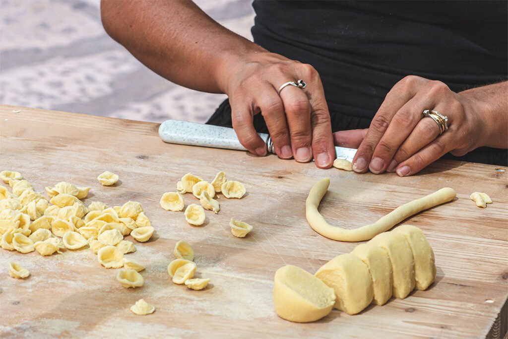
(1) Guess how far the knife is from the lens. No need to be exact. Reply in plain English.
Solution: It's roughly 72 centimetres from the lens.
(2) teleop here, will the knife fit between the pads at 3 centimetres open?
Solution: Yep
